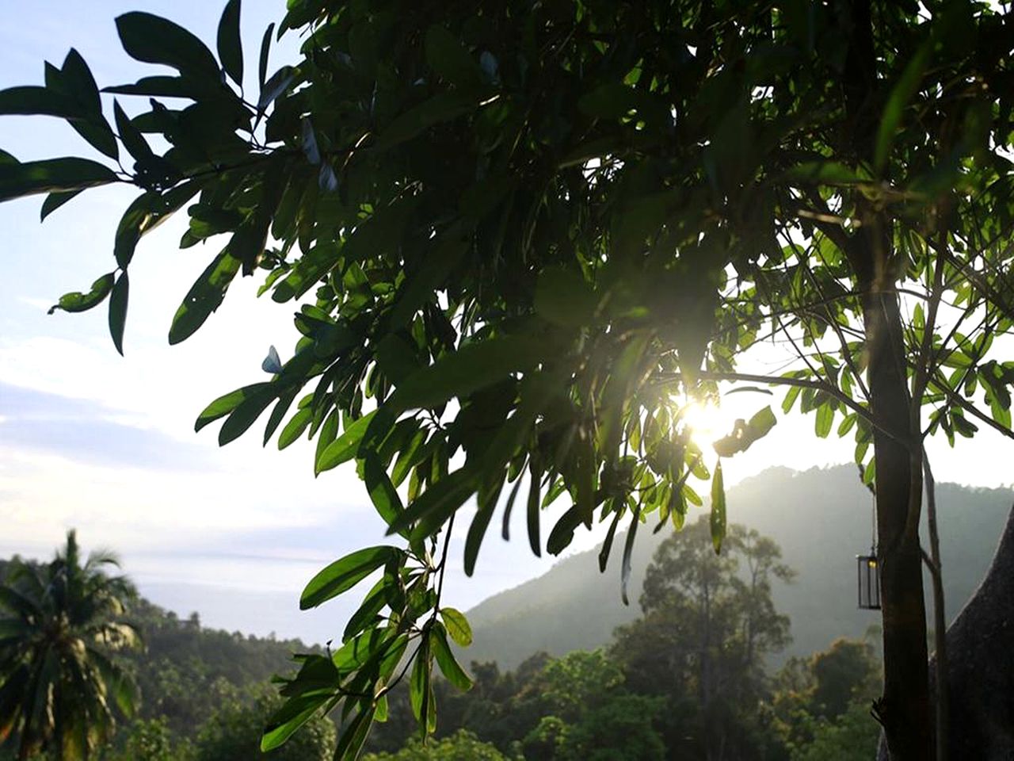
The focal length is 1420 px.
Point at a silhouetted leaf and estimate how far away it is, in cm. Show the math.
Location: (344, 575)
Opposite edges: (299, 602), (394, 547)
Size in pixels = √((394 - 299)² + (602 - 547)²) = 110 px
Real size ≈ 13.9 cm
Distance = focal length · real size / size in pixels = 1420 · 13.9 / 110 = 179.4 cm
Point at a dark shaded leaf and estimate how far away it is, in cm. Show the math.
Location: (165, 44)
Opposite edges: (116, 21), (218, 72)
Size in pixels = √((218 - 116)² + (72 - 21)²) = 114 px
Real size ≈ 12.5 cm
Distance = focal length · real size / size in pixels = 1420 · 12.5 / 114 = 155.7 cm
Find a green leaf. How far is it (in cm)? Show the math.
Location: (467, 370)
Opposite edges: (386, 403), (547, 342)
Size in pixels = √((547 - 386)² + (403 - 342)²) = 172 px
Real size ≈ 14.9 cm
Distance = focal length · real size / size in pixels = 1420 · 14.9 / 172 = 123.0 cm
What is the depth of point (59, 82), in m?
1.58
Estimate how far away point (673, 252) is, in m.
1.33
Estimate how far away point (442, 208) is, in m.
1.75
